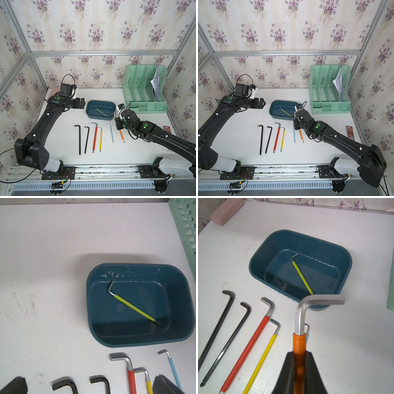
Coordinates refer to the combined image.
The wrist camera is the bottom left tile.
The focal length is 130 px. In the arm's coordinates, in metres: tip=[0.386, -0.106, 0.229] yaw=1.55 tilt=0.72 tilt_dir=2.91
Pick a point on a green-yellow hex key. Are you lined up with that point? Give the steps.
Green-yellow hex key: pixel (134, 308)
Going straight down, the gripper lands at: (73, 352)
Gap right in the picture: about 0.152 m
Gap up in the picture: about 0.100 m
Picture right, in the arm's axes = (cos(yaw), sin(yaw)) = (cos(1.55), sin(1.55)) = (0.021, 1.000)
Picture up, in the arm's axes = (-sin(yaw), cos(yaw)) = (-1.000, 0.021)
Move = gap right * picture right + gap up * picture up = 0.152 * (0.021, 1.000) + 0.100 * (-1.000, 0.021) = (-0.097, 0.154) m
Goal = tip + move = (0.386, -0.106) + (-0.097, 0.154) = (0.289, 0.048) m
Distance to move = sqrt((-0.097)^2 + 0.154^2) = 0.182 m
Lined up (within 0.02 m)? 0.182 >= 0.02, so no
